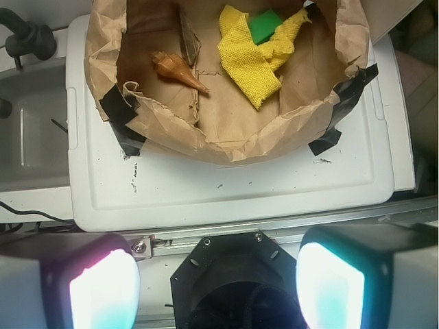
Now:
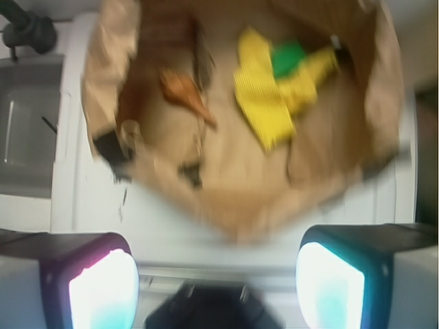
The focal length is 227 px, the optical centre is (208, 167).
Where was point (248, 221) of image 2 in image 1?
[241, 147]
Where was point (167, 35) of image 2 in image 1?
[154, 22]
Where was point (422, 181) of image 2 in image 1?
[412, 120]
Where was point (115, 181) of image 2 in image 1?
[125, 157]
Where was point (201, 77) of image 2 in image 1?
[189, 55]
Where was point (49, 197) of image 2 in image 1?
[68, 183]
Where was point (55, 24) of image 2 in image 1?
[53, 32]
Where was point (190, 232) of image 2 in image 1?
[199, 194]
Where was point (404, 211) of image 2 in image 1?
[399, 149]
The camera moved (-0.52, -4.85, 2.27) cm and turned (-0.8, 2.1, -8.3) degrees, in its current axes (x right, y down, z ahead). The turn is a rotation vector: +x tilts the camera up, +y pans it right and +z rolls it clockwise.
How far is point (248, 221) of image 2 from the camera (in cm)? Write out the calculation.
Same point in image 1: (241, 147)
Lens distortion: small
Without the rotation = (241, 147) rotated by (0.8, -2.1, 8.3) degrees = (235, 148)
Shift in y = 148 - 221 = -73 px
Pixels from centre = 148 - 167 = -19 px
Depth = (focal length × move down - pixels from centre × move ahead) / shift = (227 × (-4.85) - (-19) × 2.27) / (-73) = (-1100.95 - (-43.13)) / (-73) = -1057.82 / (-73) = 14.5 cm
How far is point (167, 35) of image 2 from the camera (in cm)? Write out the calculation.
Same point in image 1: (154, 22)
Lens distortion: too large to triangulate
Depth by eye ≈ 25.8 cm
